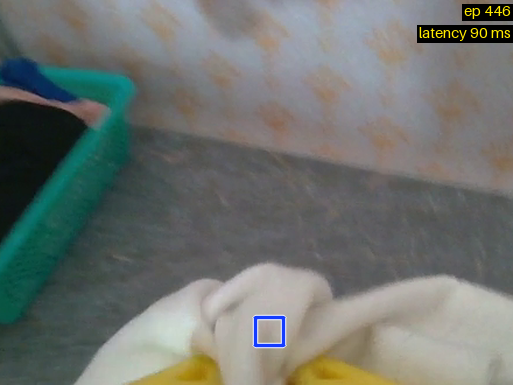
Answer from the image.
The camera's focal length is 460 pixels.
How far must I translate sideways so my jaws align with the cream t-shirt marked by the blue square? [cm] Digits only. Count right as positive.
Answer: +0.1
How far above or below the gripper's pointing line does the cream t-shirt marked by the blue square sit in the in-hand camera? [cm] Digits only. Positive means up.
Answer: +1.3
